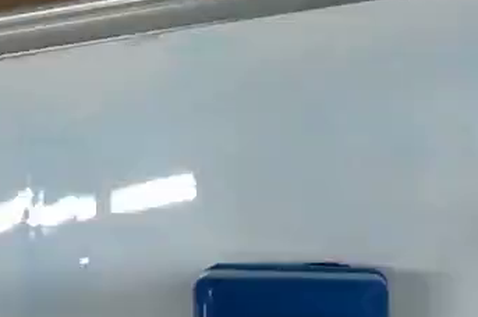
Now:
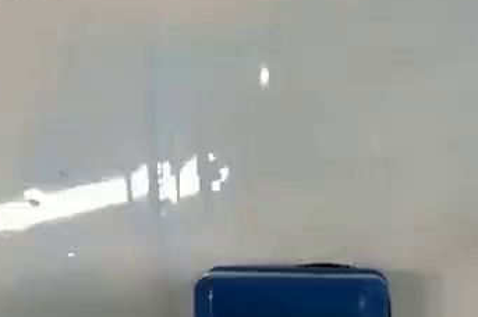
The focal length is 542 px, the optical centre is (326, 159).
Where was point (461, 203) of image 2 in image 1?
hidden
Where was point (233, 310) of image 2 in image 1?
moved
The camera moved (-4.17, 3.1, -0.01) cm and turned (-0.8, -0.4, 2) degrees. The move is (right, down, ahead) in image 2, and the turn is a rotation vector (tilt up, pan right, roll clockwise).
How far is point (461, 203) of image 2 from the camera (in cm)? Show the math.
Same point in image 1: hidden, so can't triangulate
Estimated depth ≈ 16.6 cm
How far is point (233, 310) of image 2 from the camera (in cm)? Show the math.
Same point in image 1: it moved, so can't triangulate
Estimated depth ≈ 13.0 cm
